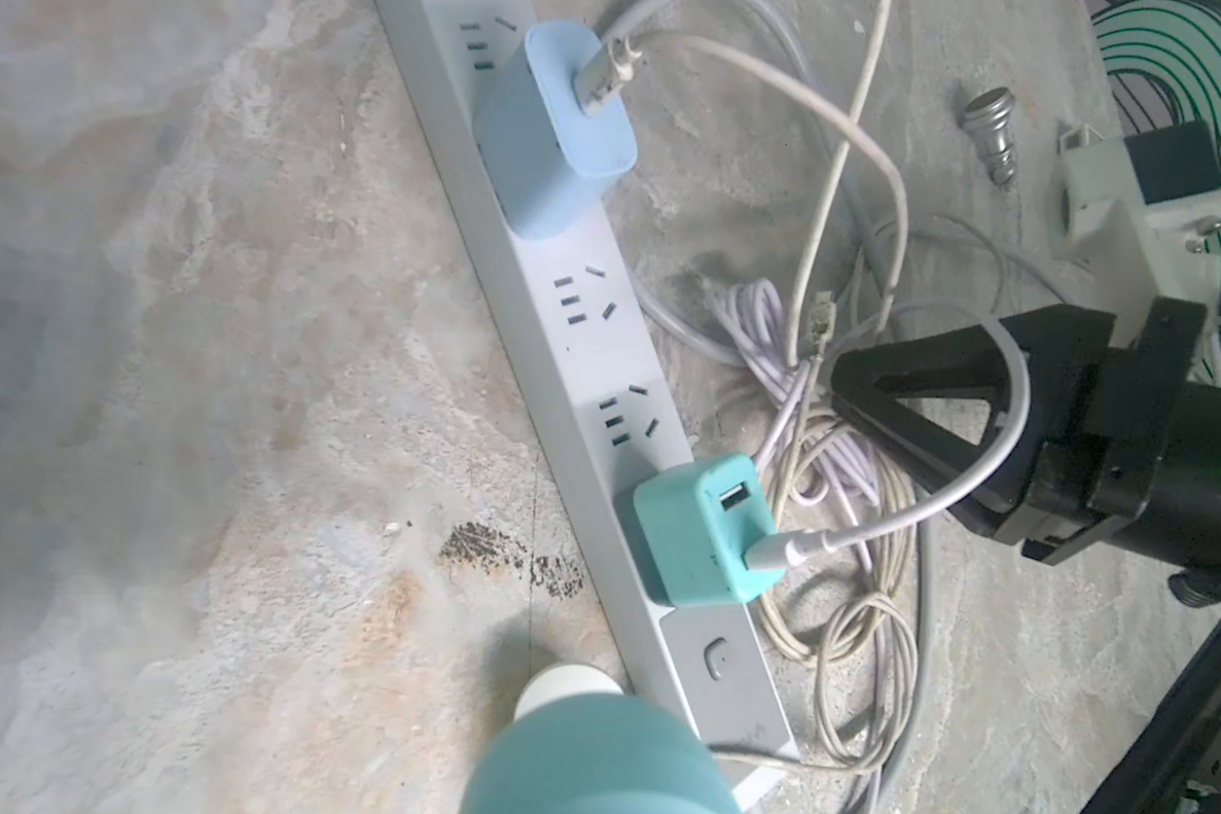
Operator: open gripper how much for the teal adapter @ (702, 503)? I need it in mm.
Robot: ~41 millimetres.
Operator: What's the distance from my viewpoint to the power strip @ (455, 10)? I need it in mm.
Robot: ~234 millimetres.
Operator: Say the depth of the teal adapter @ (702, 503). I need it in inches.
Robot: ~8.1 inches.
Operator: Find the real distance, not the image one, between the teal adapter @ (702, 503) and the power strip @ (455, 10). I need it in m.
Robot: ~0.177 metres.
